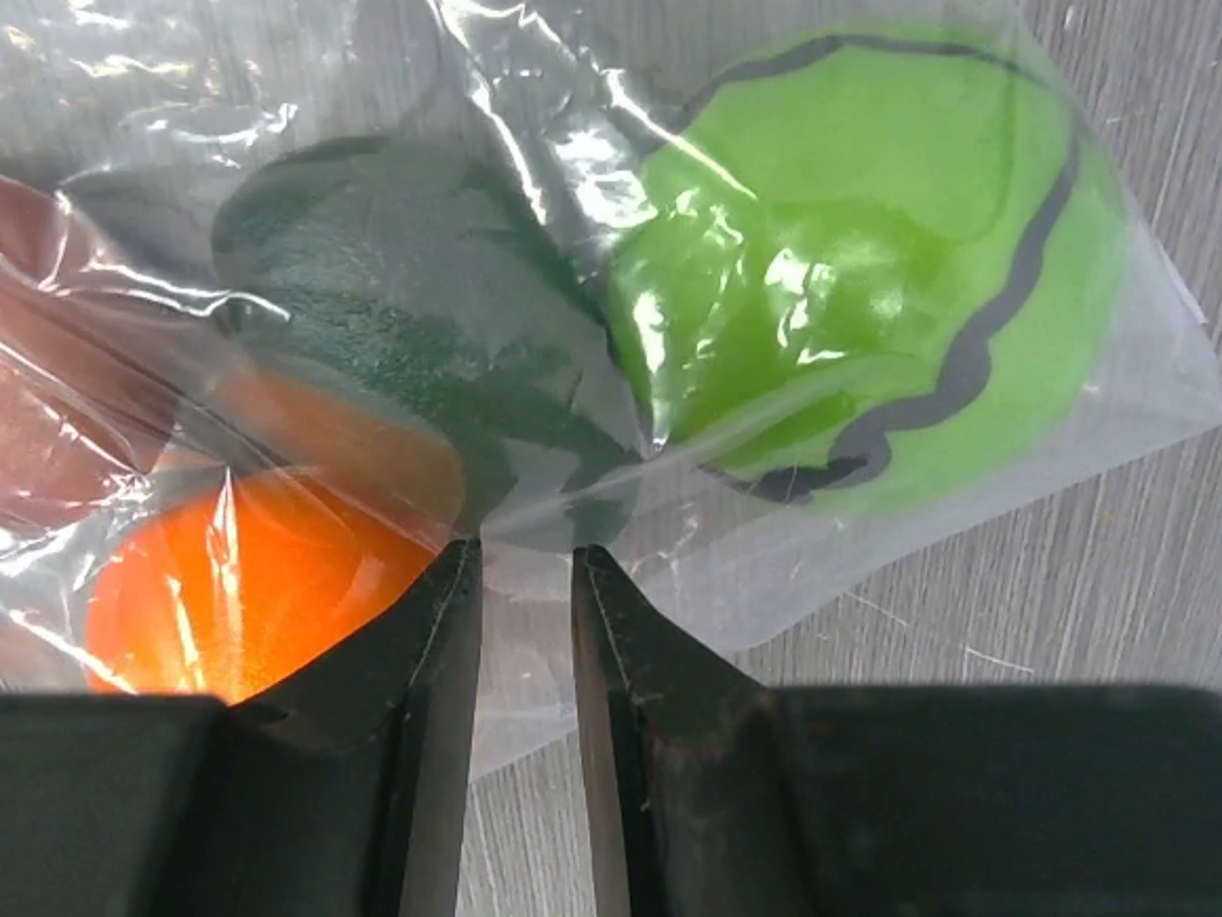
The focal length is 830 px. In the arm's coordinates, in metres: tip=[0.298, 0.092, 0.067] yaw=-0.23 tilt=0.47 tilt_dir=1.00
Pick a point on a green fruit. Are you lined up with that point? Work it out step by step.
Green fruit: pixel (911, 205)
Where the gripper would land: (497, 465)
Offset right in the image ≈ 0.079 m
Offset up in the image ≈ 0.057 m
Image right, in the arm's axes = (cos(yaw), sin(yaw)) = (cos(-0.23), sin(-0.23)) = (0.974, -0.228)
Image up, in the arm's axes = (-sin(yaw), cos(yaw)) = (0.228, 0.974)
Move = offset right · image right + offset up · image up = 0.079 · (0.974, -0.228) + 0.057 · (0.228, 0.974) = (0.090, 0.038) m
New position = tip + move = (0.298, 0.092) + (0.090, 0.038) = (0.388, 0.130) m
Length of the move = √(0.090² + 0.038²) = 0.098 m
Lined up (within 0.02 m)? 0.098 ≥ 0.02, so no
